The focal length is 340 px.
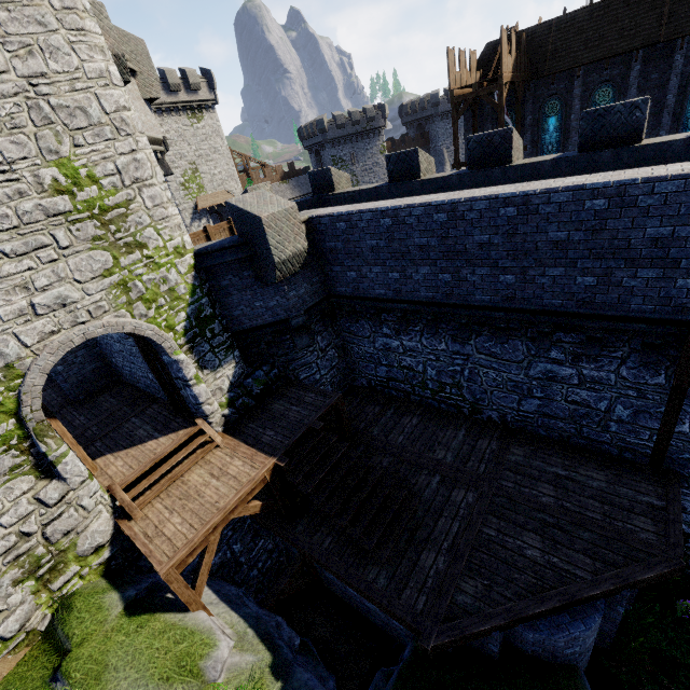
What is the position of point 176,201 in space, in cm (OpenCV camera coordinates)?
(-1932, -1648, 3950)

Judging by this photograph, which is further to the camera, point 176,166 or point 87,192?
point 176,166

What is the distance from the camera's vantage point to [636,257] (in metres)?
6.40

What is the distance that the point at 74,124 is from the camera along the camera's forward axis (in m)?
6.97

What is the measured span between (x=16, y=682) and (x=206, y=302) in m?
8.41

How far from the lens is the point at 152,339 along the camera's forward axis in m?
8.62

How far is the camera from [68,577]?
24.6ft

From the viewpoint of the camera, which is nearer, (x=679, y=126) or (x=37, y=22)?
(x=37, y=22)

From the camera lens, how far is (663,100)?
21766 mm

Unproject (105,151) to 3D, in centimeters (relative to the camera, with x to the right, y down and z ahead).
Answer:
(-516, -417, 743)

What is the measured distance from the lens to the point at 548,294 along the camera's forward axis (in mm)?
7645

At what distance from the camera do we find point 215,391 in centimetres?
1038

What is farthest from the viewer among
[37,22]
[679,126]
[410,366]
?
[679,126]

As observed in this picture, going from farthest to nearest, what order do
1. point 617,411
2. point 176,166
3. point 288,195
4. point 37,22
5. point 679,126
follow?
point 288,195 > point 176,166 > point 679,126 > point 617,411 > point 37,22

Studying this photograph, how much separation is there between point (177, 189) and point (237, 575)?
41211 millimetres

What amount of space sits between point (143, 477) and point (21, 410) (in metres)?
3.45

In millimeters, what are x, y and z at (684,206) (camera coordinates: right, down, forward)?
(5601, -2289, 5699)

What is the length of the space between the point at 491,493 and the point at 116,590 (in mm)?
9084

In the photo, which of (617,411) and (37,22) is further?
(617,411)

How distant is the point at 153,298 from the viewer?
862cm

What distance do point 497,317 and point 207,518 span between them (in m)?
8.40

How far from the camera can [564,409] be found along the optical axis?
30.7ft

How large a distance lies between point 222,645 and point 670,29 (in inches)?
1383
